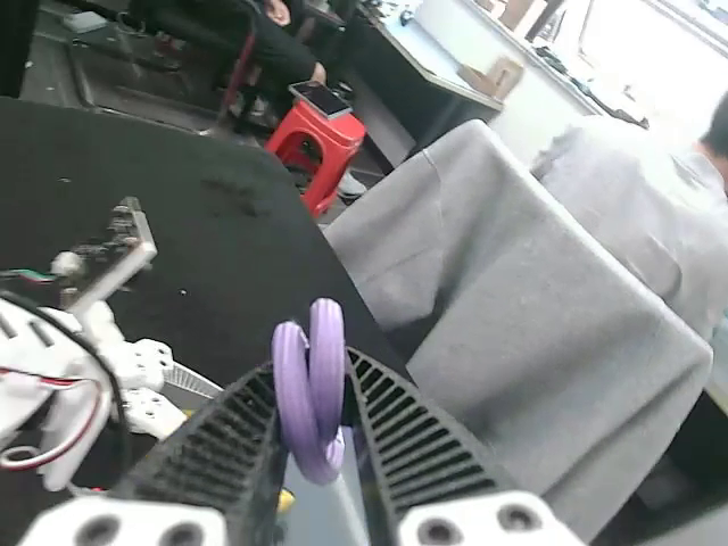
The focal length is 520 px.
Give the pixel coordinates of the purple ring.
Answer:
[309,381]

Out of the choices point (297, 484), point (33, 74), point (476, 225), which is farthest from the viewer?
point (33, 74)

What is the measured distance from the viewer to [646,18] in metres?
1.972

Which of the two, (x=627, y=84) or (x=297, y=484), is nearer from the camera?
(x=297, y=484)

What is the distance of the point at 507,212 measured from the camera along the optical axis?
0.714 metres

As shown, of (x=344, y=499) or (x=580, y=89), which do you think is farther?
(x=580, y=89)

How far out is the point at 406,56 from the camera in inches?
79.04

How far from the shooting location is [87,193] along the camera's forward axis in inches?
22.19

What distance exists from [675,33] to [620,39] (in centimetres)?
20.0

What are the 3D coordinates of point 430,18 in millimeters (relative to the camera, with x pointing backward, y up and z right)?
(-2545, 1229, 363)

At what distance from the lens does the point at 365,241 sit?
0.849 meters

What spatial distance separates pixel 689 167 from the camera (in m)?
0.871

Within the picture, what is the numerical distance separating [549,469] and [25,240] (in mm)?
666

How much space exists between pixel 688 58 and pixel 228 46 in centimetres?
166.6

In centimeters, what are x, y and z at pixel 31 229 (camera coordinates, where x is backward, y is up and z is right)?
(-49.4, 3.7, -31.2)

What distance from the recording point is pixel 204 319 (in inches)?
20.99

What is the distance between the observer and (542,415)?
2.308 feet

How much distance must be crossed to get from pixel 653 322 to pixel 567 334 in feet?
0.328
